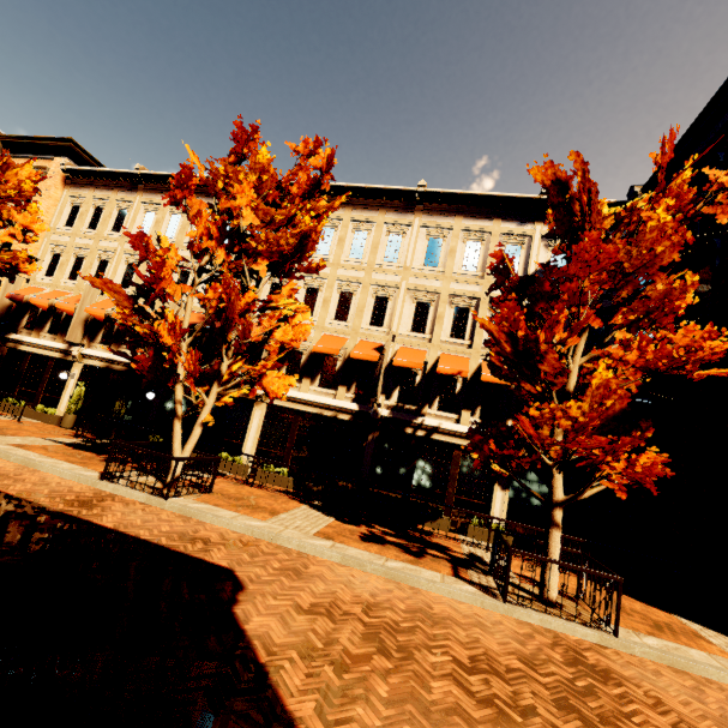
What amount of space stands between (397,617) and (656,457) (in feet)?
20.8

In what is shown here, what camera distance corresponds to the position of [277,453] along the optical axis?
15927 mm

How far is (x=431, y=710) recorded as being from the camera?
4.23m

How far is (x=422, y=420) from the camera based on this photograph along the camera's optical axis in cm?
1480

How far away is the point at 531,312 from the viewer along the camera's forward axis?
29.8ft

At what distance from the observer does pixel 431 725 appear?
13.2 ft

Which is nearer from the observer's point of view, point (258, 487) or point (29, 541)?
point (29, 541)

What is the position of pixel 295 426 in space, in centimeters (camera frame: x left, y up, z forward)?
(285, -258, 1596)

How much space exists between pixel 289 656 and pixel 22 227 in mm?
17578

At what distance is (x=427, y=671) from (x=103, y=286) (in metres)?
10.8

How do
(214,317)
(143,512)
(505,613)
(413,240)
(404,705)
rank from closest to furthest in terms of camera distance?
(404,705), (505,613), (143,512), (214,317), (413,240)

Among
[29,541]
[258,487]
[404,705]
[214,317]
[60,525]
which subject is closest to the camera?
[404,705]

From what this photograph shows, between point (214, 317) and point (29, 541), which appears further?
point (214, 317)

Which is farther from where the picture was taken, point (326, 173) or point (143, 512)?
point (326, 173)

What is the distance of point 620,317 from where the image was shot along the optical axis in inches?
378

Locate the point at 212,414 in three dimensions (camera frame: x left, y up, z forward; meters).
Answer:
(6.66, -2.20, 16.83)

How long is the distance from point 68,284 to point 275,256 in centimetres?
1576

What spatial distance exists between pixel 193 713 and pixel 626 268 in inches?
397

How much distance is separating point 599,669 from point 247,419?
541 inches

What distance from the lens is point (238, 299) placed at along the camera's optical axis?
32.7 ft

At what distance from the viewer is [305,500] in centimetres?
1305

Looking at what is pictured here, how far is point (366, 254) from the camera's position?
1720 centimetres

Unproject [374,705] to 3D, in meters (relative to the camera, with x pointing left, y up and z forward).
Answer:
(-0.11, -3.59, 4.10)
